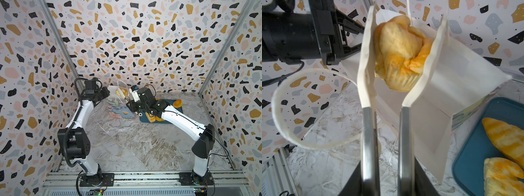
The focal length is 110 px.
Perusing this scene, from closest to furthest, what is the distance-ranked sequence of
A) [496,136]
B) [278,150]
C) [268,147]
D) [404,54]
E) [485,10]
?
[404,54] → [496,136] → [485,10] → [268,147] → [278,150]

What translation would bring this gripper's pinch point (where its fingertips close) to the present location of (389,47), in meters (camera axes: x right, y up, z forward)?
(0.001, 0.094, 0.008)

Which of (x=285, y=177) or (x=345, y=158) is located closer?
(x=345, y=158)

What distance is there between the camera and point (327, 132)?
460 millimetres

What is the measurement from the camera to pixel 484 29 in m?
0.346

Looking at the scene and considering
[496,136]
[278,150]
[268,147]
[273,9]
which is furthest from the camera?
[278,150]

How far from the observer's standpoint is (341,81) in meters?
0.592

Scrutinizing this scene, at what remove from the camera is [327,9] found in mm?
131

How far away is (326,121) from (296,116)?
144 mm

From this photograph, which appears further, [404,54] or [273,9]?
[273,9]

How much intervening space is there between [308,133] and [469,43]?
29.16 inches

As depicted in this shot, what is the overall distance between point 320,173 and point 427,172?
0.373 meters

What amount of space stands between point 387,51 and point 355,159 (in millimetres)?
386

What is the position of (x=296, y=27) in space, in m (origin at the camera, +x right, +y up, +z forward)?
(-0.123, 0.084, 0.133)

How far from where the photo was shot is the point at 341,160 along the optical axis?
39.0cm

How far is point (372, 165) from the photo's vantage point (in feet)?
0.204

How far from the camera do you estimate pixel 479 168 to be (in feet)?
0.941

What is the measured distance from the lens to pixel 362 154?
6.6cm

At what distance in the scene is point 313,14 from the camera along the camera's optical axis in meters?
0.123

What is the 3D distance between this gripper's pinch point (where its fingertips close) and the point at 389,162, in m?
0.289

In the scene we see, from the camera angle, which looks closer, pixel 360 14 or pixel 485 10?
pixel 485 10

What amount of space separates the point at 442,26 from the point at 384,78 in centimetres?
7.1

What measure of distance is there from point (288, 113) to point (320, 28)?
20.31 inches

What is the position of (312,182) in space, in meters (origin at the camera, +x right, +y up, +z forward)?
(-0.289, -0.284, 0.382)

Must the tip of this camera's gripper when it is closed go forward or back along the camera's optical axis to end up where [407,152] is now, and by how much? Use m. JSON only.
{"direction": "back", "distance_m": 0.030}

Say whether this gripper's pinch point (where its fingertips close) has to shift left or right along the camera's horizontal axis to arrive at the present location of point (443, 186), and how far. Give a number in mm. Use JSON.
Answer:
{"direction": "right", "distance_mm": 134}

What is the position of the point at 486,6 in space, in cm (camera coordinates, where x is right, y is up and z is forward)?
(25.1, 23.2, 30.7)
